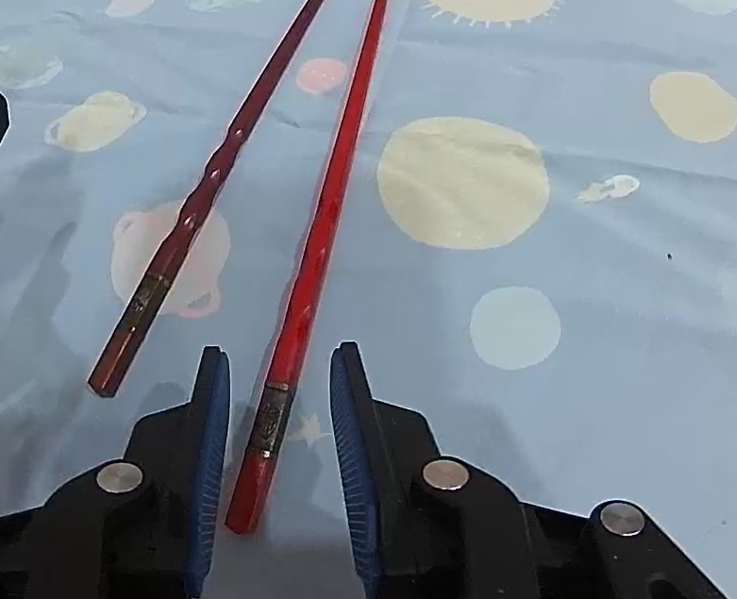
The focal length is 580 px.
1. does the bright red chopstick located at column 333, row 191 exceed 10 centimetres in distance from the camera
yep
2. Estimate depth: the spot at pixel column 557, row 315. Answer in centimetres.
15.4 centimetres
3. How far would I have to move to get from the spot at pixel column 211, row 311 to the bright red chopstick located at column 333, row 191 in a straight line, in centimetres?
5.2 centimetres
4. What's the z-distance of the spot at pixel column 173, row 108 from the camera, in centimetres?
20.8 centimetres
5. Tell me how far into the scene the spot at pixel column 581, row 158 sits, measured from the camera. Answer in centimetres.
17.4 centimetres
6. what depth is the spot at pixel column 514, row 74 at
Answer in centimetres.
19.3 centimetres
7. Give me the depth of the spot at pixel column 525, row 281. Answer in centimetres.
16.0 centimetres
